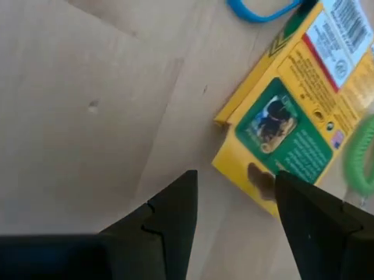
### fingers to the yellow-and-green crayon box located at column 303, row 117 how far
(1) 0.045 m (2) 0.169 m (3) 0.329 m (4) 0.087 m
(1) 0.045 m

